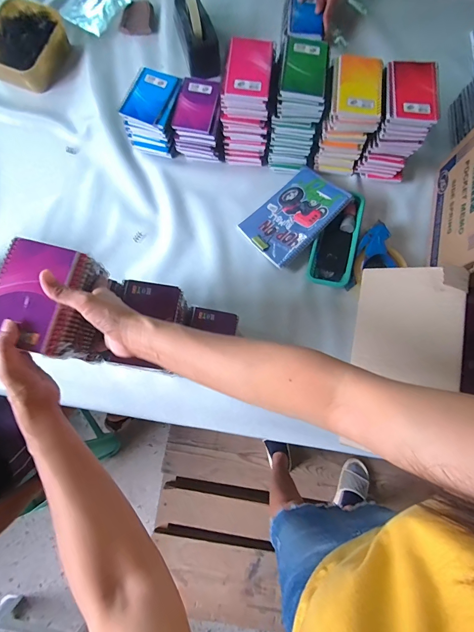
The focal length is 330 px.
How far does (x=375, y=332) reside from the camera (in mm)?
500

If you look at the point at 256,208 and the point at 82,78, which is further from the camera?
the point at 82,78

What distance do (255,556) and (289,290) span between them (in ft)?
3.788

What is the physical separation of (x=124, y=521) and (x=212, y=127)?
2.447 feet

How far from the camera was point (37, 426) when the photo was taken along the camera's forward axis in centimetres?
37.3

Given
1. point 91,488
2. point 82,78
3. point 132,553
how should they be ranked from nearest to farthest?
point 132,553 → point 91,488 → point 82,78

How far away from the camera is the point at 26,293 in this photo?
1.308 ft

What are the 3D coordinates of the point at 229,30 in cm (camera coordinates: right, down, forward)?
(-2.2, -83.5, 97.2)

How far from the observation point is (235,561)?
1302 millimetres

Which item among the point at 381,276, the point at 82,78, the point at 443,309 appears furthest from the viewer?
the point at 82,78

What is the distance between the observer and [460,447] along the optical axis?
207 millimetres

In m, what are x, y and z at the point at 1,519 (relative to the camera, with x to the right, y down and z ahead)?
(-0.542, 0.470, 0.765)

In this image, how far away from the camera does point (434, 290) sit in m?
0.472

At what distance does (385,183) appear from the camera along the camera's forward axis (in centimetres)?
81.2

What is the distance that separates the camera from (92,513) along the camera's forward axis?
32.5 centimetres

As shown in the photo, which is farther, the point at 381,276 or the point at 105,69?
the point at 105,69

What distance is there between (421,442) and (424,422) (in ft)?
0.046

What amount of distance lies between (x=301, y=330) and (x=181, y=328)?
460 millimetres

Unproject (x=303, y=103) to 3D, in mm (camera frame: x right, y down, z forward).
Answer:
(131, -416, 650)

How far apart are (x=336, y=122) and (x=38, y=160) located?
2.378 ft

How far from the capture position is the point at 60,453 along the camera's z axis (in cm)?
36.6

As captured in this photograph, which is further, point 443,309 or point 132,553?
point 443,309

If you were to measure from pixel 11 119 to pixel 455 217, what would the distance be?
1.109 m
